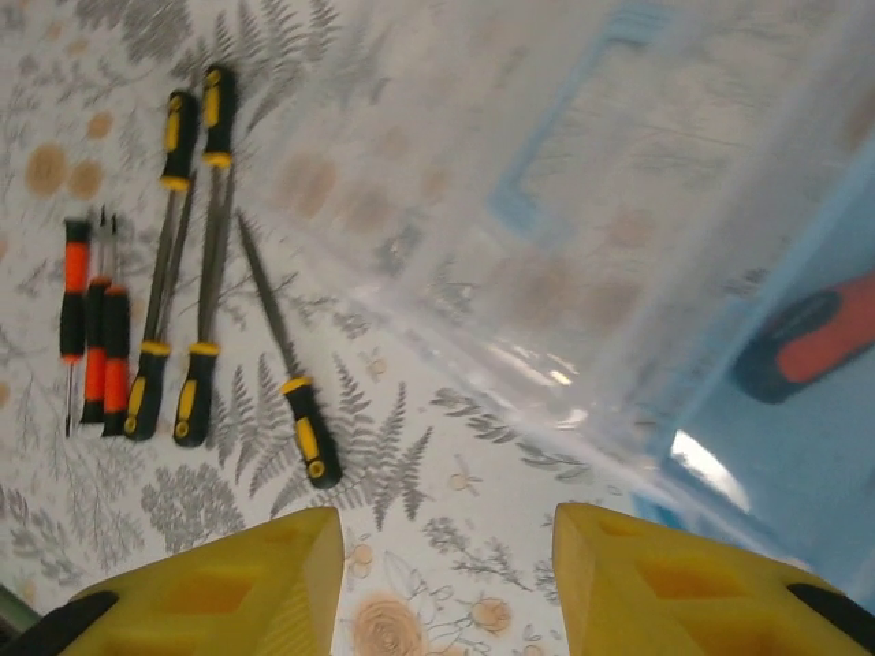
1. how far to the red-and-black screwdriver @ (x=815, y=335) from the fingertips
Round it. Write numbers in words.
twenty-one centimetres
